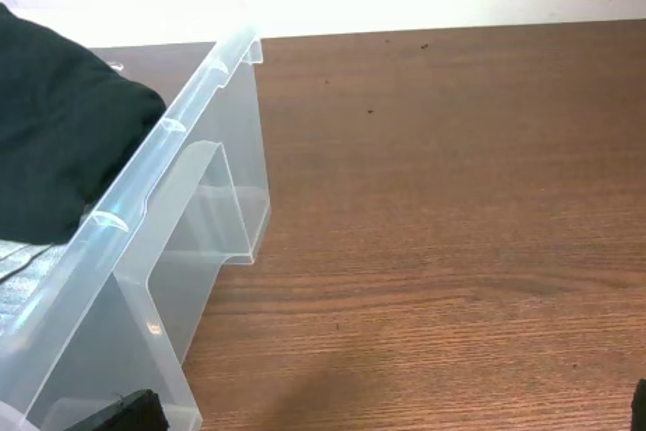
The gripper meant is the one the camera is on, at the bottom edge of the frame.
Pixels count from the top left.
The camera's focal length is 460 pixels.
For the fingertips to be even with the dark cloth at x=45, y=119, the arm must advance 14.8 cm.
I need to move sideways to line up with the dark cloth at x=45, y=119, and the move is 16.1 cm left.
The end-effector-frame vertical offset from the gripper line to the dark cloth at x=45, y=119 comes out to 3.8 cm up.
